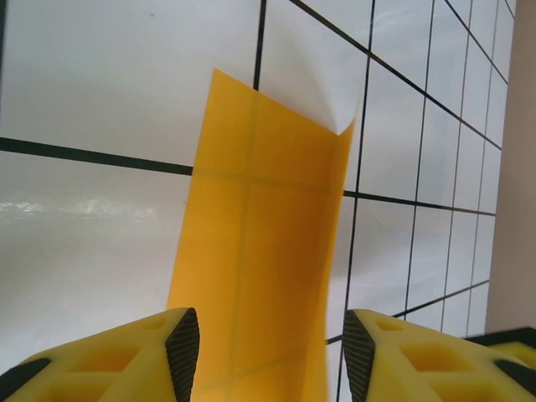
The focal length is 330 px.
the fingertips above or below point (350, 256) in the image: below
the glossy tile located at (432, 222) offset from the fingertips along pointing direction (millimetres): 220
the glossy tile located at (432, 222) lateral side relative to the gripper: right
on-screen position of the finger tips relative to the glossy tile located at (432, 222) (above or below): below
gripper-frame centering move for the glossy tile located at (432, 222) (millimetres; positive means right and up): (164, -92)
